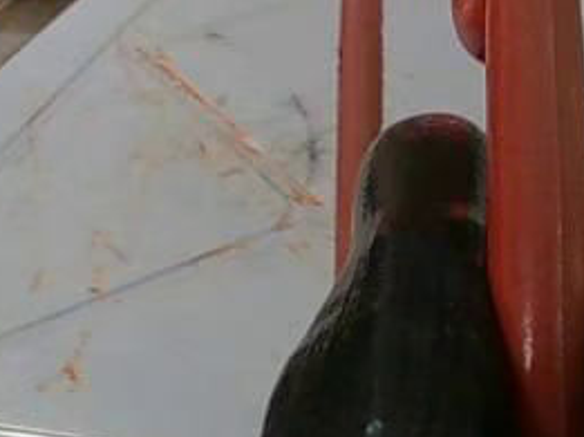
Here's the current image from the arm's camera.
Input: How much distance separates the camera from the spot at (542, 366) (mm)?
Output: 63 millimetres
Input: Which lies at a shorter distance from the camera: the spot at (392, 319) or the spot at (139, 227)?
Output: the spot at (392, 319)
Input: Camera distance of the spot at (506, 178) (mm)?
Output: 69 millimetres
